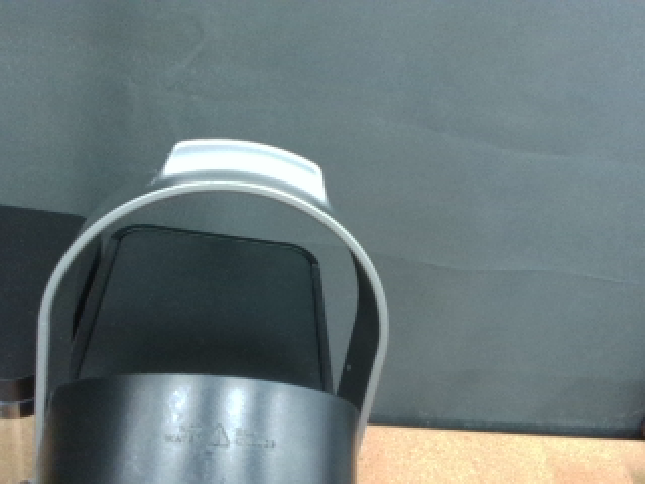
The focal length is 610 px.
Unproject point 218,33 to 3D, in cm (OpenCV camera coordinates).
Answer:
(-8.0, -14.7, 43.7)

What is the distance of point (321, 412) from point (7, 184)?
396 mm

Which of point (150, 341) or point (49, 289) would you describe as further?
point (150, 341)

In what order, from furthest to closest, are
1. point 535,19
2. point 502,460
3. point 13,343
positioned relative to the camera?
point 502,460 → point 535,19 → point 13,343

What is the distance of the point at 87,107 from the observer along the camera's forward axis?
458 mm

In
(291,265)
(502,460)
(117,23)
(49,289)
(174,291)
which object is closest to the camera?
(49,289)

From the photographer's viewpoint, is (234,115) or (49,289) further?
(234,115)

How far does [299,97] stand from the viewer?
0.48m

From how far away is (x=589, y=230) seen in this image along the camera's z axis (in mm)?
609

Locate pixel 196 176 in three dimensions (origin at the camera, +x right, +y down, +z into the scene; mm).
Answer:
(-43, -21, 196)

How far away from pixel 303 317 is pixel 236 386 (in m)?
0.15

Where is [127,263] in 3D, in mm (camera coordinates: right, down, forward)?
(-108, 11, 326)

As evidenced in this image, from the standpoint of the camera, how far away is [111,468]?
16.9 cm

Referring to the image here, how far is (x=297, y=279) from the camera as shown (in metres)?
0.35

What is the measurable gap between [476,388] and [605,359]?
0.15 metres

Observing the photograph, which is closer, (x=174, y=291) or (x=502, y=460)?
(x=174, y=291)

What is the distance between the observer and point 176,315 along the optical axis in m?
0.31

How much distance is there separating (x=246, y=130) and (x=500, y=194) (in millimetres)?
241

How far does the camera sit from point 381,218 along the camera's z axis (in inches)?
22.08

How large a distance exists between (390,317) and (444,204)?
0.430 ft

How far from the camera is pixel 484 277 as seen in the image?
614 mm

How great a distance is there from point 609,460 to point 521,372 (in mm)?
148

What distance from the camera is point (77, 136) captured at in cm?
46.9
